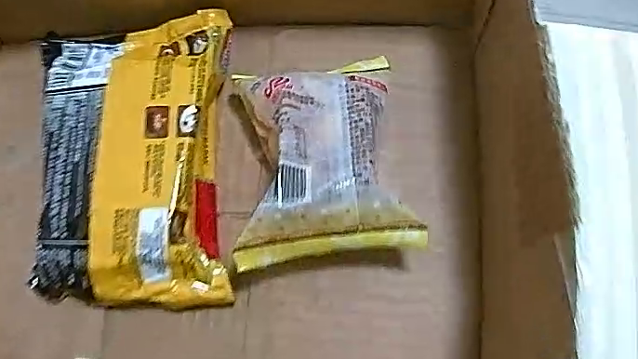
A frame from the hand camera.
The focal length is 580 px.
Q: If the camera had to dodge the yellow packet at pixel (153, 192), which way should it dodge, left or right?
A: Right
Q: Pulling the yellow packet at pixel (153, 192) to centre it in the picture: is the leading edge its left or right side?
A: Right
